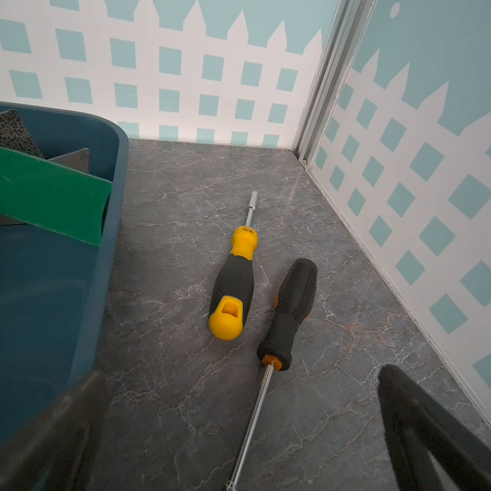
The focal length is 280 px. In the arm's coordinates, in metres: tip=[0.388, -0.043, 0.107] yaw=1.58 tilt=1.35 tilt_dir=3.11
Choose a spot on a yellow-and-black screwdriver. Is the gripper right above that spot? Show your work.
Yellow-and-black screwdriver: pixel (233, 287)
Going straight down, the gripper lands at: (210, 473)
Offset right in the picture ≈ 0.005 m
Offset up in the picture ≈ 0.099 m
Picture right, in the arm's axes = (cos(yaw), sin(yaw)) = (cos(1.58), sin(1.58)) = (-0.009, 1.000)
Picture up, in the arm's axes = (-sin(yaw), cos(yaw)) = (-1.000, -0.009)
Move = offset right × picture right + offset up × picture up = 0.005 × (-0.009, 1.000) + 0.099 × (-1.000, -0.009) = (-0.099, 0.004) m
Target = tip + move = (0.388, -0.043) + (-0.099, 0.004) = (0.289, -0.039) m
Length of the move = √((-0.099)² + 0.004²) = 0.099 m
Lined up (within 0.02 m)? 0.099 ≥ 0.02, so no
